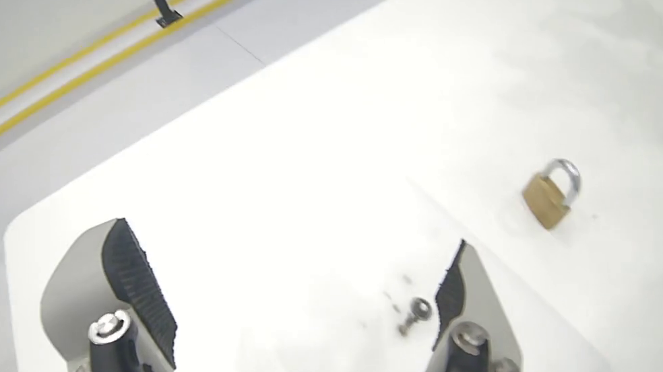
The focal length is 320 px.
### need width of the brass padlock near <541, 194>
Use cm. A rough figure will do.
4cm

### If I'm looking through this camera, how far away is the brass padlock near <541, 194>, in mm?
280mm

